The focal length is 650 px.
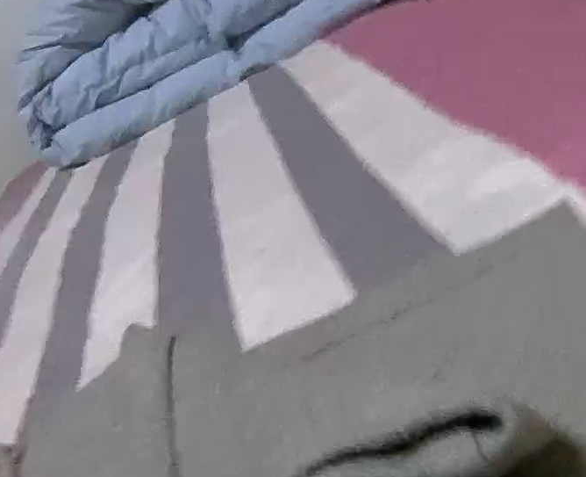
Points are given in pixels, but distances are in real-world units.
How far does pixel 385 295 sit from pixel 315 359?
4.1 centimetres

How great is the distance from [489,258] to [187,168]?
1.165 feet

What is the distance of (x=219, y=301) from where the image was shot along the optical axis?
33.3 centimetres

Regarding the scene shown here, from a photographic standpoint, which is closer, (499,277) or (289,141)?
(499,277)

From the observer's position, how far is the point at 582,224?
245mm

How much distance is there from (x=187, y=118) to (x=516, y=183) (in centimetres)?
55.8

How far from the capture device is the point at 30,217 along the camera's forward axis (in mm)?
764

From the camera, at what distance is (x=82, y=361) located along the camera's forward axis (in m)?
0.36

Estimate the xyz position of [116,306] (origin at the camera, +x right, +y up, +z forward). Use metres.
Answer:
(-0.110, -0.039, 0.394)

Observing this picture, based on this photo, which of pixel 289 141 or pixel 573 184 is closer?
pixel 573 184

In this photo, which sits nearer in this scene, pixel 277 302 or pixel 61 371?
pixel 277 302

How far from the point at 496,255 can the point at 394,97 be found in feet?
0.86

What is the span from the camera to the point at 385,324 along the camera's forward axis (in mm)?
250

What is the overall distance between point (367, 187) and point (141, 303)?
0.15 m

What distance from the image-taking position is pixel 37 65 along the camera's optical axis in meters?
0.83

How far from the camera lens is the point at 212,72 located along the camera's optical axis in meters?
0.83

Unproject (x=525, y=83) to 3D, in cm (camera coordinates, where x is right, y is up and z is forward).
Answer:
(15.1, 10.7, 41.1)

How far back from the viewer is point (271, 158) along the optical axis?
48.8cm

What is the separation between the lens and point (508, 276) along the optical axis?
0.789 feet

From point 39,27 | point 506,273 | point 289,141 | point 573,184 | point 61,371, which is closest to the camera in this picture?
point 506,273

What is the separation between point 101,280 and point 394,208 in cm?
22.2

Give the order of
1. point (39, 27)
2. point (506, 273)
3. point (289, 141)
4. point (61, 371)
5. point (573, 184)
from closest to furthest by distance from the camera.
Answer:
1. point (506, 273)
2. point (573, 184)
3. point (61, 371)
4. point (289, 141)
5. point (39, 27)

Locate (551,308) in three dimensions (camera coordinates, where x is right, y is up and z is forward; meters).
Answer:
(0.090, -0.023, 0.215)
